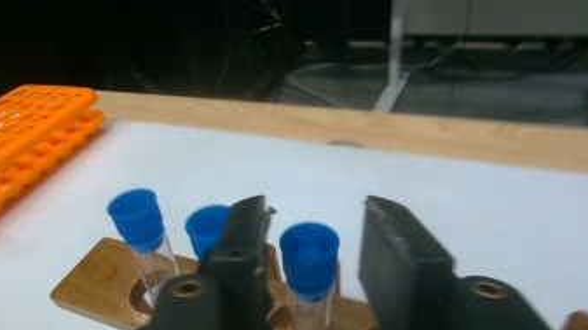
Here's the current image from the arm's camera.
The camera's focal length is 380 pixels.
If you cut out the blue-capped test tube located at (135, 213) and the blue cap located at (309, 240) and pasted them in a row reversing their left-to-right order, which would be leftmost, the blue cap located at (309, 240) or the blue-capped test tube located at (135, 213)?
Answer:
The blue cap
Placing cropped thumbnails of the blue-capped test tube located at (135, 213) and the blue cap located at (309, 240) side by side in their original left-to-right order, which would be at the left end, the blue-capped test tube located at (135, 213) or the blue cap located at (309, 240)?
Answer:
The blue-capped test tube
